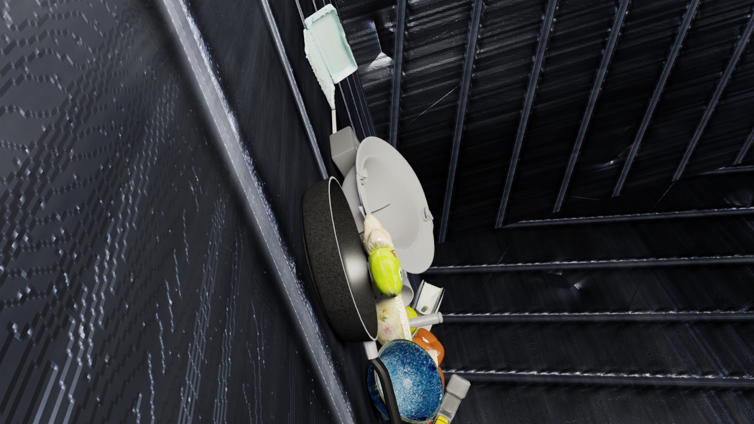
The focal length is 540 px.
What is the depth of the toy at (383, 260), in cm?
74.4
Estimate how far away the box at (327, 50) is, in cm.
110.4
